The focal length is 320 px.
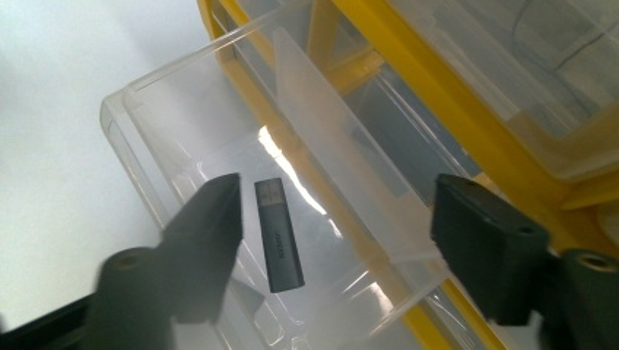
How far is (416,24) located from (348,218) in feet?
0.653

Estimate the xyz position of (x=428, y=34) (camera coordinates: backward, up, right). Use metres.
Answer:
(-0.111, 0.049, 0.042)

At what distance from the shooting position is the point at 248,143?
1.056 ft

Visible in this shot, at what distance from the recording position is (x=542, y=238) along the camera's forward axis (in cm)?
6.5

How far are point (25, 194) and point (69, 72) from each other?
0.135 metres

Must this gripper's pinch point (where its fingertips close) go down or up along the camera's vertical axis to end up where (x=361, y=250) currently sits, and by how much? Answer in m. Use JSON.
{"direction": "down", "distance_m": 0.063}

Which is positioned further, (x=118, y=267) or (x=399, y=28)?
(x=399, y=28)

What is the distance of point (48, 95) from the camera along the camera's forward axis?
0.323 meters

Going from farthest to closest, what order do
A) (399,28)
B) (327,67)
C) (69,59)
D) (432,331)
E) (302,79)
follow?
1. (69,59)
2. (432,331)
3. (327,67)
4. (302,79)
5. (399,28)

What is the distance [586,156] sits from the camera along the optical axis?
9.0cm

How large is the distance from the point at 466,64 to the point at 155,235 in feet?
0.917

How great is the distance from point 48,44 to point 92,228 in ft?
0.713

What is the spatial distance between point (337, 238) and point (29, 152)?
30.7 cm

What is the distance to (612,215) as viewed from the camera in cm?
8.8

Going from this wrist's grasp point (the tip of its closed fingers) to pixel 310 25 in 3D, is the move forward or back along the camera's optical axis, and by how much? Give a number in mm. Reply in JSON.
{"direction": "forward", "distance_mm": 39}

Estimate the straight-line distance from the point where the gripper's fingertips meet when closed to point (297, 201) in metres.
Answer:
0.195

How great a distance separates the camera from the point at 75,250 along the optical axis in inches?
10.96

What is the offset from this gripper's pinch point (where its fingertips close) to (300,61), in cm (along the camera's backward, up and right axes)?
(-2.2, 5.4, -1.3)

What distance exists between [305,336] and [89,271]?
0.195m

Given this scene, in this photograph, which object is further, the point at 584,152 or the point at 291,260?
the point at 291,260

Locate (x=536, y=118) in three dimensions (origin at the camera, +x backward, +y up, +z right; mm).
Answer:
(-100, 18, 72)

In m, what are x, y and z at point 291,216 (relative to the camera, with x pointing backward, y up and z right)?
(-0.301, -0.040, -0.017)

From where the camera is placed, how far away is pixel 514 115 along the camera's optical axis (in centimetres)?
10.2

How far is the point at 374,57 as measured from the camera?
21.9 cm

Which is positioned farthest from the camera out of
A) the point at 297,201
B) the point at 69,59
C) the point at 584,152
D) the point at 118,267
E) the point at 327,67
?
the point at 69,59

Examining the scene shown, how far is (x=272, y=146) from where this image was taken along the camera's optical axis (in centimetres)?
32.2

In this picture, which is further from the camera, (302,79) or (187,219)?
(302,79)
